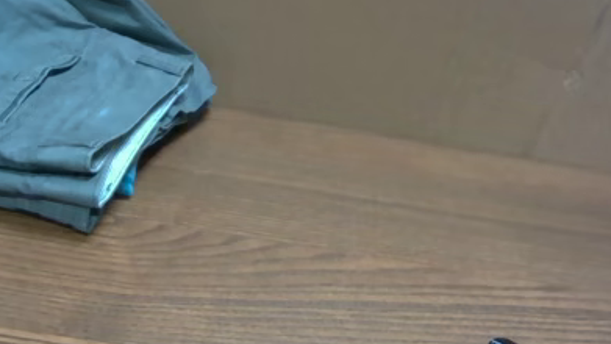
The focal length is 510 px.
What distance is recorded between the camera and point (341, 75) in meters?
0.603

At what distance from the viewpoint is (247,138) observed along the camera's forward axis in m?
0.554

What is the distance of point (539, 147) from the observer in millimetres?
678

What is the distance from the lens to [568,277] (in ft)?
1.522

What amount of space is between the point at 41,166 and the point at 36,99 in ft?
0.305

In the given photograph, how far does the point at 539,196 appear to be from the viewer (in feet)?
1.947

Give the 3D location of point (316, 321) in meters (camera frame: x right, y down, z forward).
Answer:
(0.006, 0.100, 0.342)

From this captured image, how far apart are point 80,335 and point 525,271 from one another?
363 millimetres

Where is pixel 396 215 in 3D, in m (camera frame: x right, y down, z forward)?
(0.082, 0.040, 0.488)

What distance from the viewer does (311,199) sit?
477 millimetres

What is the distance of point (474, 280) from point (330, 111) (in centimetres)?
27.7

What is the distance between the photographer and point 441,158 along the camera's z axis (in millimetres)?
623

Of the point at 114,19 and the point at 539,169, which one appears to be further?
the point at 539,169

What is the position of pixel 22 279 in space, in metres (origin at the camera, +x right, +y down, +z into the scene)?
(-0.182, 0.069, 0.305)

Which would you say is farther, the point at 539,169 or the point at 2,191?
the point at 539,169

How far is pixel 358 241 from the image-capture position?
43.4 cm

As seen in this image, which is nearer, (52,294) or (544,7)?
(52,294)

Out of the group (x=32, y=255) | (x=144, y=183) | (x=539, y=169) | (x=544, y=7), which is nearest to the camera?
(x=32, y=255)

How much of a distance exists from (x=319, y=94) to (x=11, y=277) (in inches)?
15.91

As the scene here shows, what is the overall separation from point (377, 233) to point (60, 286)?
263 mm

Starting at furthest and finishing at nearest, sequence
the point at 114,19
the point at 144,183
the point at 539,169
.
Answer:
the point at 539,169 → the point at 114,19 → the point at 144,183

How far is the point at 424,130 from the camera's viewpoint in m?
0.650

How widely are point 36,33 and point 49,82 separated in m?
0.082
